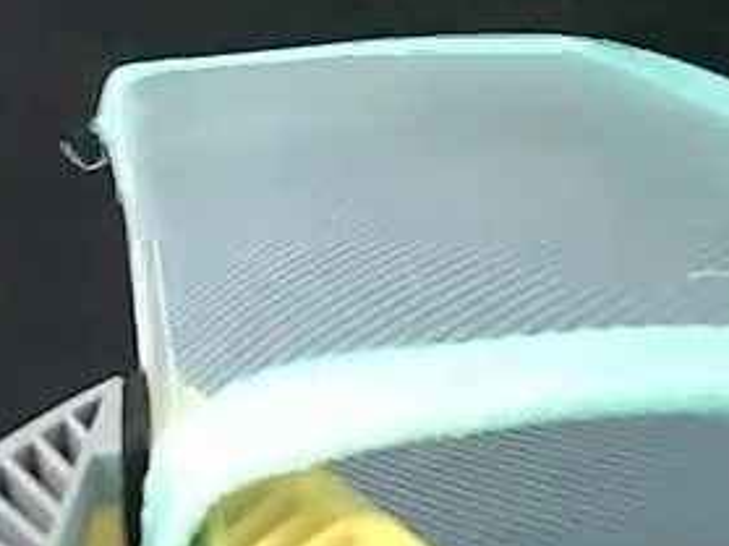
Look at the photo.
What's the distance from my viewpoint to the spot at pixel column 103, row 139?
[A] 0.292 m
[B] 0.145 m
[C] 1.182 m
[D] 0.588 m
A
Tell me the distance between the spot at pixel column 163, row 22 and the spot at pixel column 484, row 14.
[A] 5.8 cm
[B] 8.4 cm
B
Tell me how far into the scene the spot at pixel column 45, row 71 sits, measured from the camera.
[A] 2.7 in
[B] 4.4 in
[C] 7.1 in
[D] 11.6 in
D
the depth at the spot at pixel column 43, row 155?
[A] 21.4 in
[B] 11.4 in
B
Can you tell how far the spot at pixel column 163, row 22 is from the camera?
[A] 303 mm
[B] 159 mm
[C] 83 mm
A
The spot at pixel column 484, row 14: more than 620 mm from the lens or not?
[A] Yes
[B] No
B
